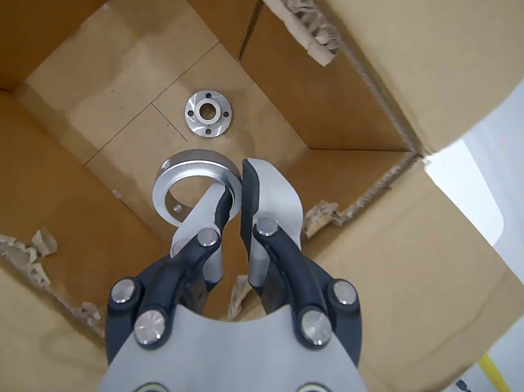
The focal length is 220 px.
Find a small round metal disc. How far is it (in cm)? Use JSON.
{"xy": [220, 102], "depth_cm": 27.0}
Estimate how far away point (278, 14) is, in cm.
13.6
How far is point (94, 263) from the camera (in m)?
0.174
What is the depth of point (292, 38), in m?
0.152
